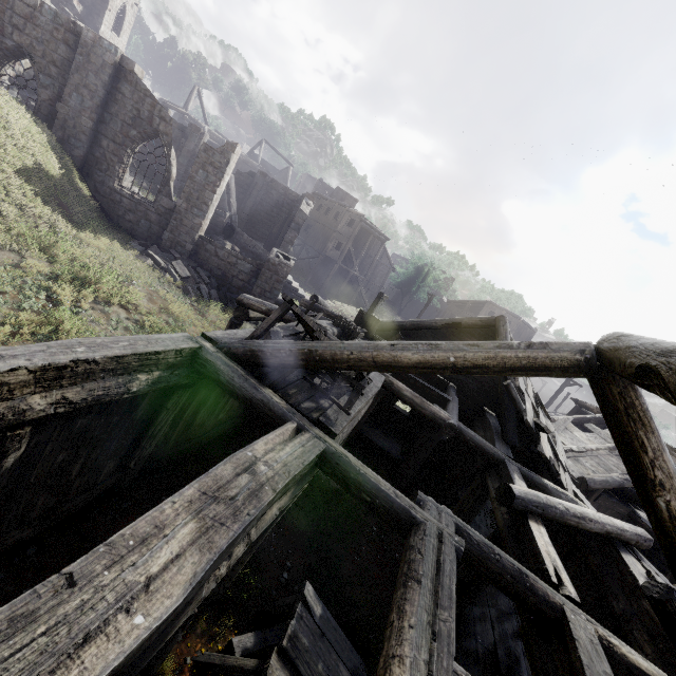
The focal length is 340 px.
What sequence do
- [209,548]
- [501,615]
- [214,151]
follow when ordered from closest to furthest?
[209,548]
[501,615]
[214,151]

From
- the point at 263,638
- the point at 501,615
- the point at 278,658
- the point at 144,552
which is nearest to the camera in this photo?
the point at 144,552

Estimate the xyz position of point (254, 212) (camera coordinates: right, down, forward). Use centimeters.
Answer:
(-850, -1267, 3422)

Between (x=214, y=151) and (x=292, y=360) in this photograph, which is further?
(x=214, y=151)

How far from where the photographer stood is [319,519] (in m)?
8.23

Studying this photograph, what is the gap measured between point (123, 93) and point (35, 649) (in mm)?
18912

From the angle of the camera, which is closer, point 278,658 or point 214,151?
point 278,658

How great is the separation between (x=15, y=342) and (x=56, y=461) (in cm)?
483

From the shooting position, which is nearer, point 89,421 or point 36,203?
point 89,421

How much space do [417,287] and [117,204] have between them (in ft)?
150

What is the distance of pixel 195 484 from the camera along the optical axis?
2.99 meters

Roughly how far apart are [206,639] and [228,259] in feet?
49.7

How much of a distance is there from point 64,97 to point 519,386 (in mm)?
20213

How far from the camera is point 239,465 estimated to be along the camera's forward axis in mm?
3516

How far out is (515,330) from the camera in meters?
45.1

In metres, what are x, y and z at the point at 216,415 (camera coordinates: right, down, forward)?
(-2.86, 1.82, 7.91)

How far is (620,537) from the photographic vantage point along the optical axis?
7.46 metres

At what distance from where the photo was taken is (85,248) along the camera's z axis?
12.2 m

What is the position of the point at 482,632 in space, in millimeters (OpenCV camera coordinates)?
(3143, 6412, 7367)

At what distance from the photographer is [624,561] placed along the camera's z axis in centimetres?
696

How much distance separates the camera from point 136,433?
18.5ft

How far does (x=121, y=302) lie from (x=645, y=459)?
496 inches

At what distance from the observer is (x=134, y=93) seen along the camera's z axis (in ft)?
47.0
